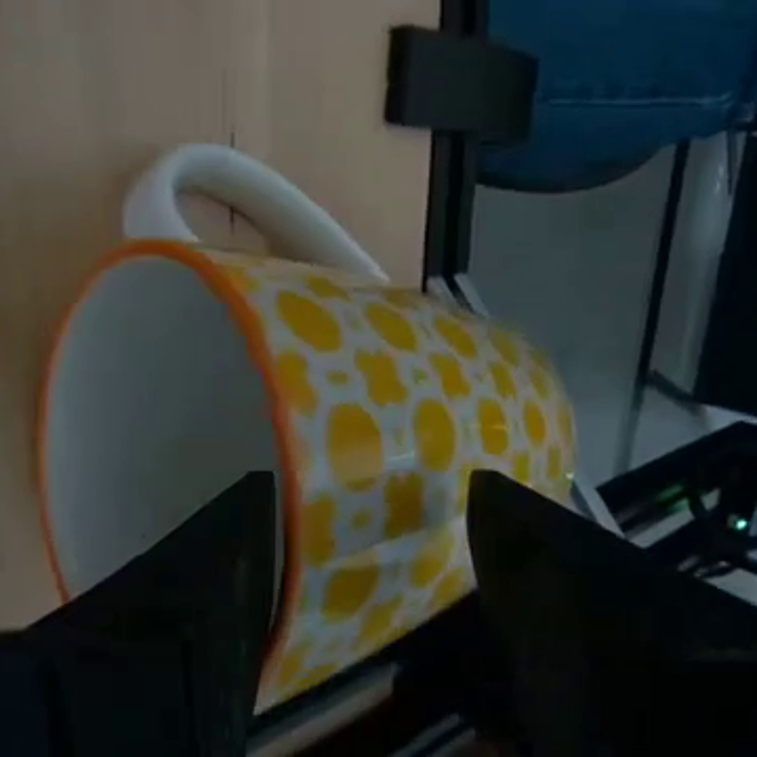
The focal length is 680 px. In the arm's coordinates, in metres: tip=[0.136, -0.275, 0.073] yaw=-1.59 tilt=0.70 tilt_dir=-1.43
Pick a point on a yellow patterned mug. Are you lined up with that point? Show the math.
Yellow patterned mug: at (287, 398)
Going straight down, the gripper lands at: (381, 504)
Error right in the picture ≈ -0.017 m
Error up in the picture ≈ 0.021 m
Picture right, in the arm's axes = (cos(yaw), sin(yaw)) = (cos(-1.59), sin(-1.59)) = (-0.019, -1.000)
Picture up, in the arm's axes = (-sin(yaw), cos(yaw)) = (1.000, -0.019)
Move = error right × picture right + error up × picture up = -0.017 × (-0.019, -1.000) + 0.021 × (1.000, -0.019) = (0.021, 0.017) m
Target = tip + move = (0.136, -0.275) + (0.021, 0.017) = (0.157, -0.258) m
Distance to move = √(0.021² + 0.017²) = 0.027 m
Lined up (within 0.02 m)? 0.027 ≥ 0.02, so no
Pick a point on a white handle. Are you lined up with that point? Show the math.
White handle: at (209, 169)
Going straight down, the gripper lands at: (381, 504)
Error right in the picture ≈ 0.014 m, ignoring height (the point only appears left of the landing spot because of the viewpoint)
Error up in the picture ≈ 0.056 m
Picture right, in the arm's axes = (cos(yaw), sin(yaw)) = (cos(-1.59), sin(-1.59)) = (-0.019, -1.000)
Picture up, in the arm's axes = (-sin(yaw), cos(yaw)) = (1.000, -0.019)
Move = error right × picture right + error up × picture up = 0.014 × (-0.019, -1.000) + 0.056 × (1.000, -0.019) = (0.056, -0.015) m
Target = tip + move = (0.136, -0.275) + (0.056, -0.015) = (0.192, -0.290) m
Distance to move = √(0.056² + (-0.015)²) = 0.058 m
Lined up (within 0.02 m)? 0.058 ≥ 0.02, so no
